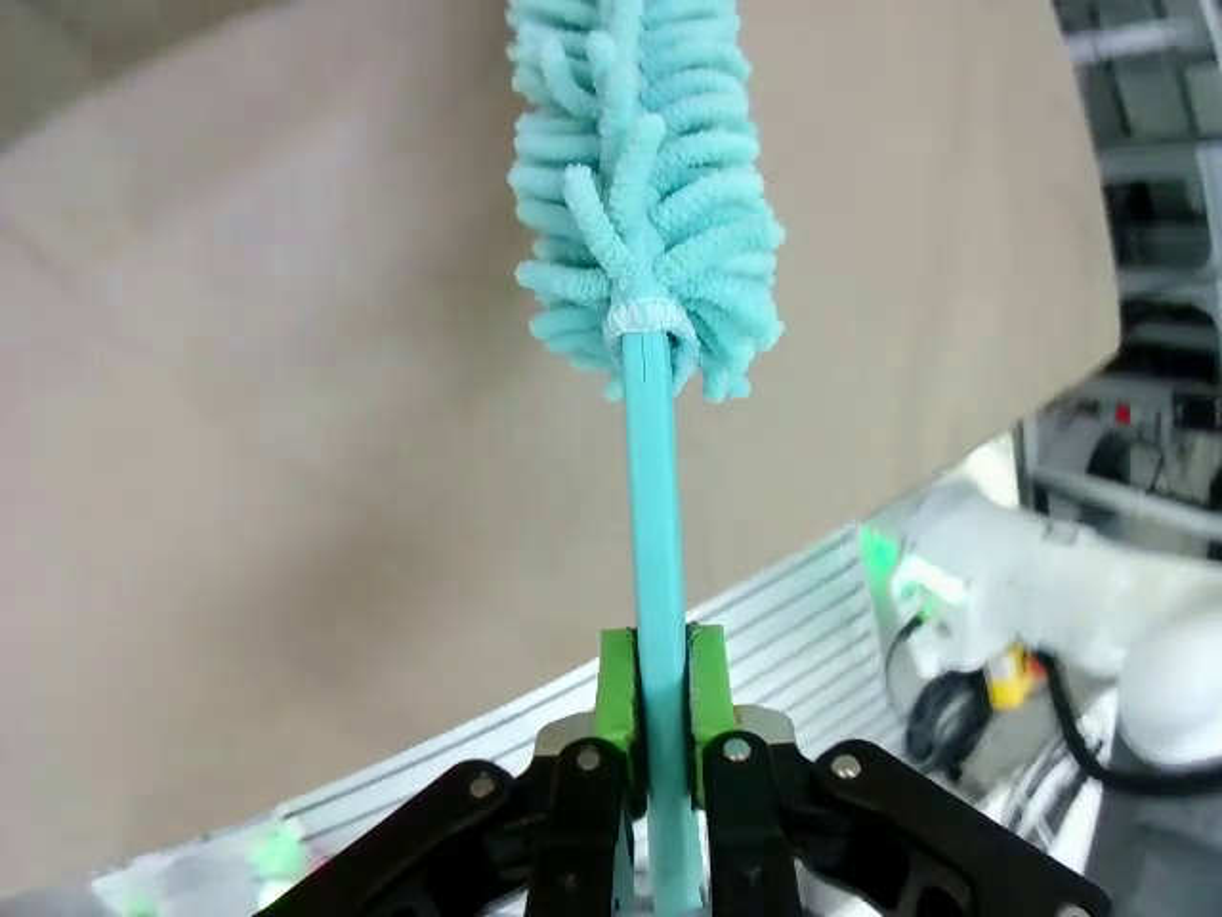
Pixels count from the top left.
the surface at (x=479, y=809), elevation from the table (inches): 10.8
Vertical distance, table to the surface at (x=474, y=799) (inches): 10.7
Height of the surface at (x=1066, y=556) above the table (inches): 1.5
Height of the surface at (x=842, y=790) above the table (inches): 11.6
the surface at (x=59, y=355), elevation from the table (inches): 0.0
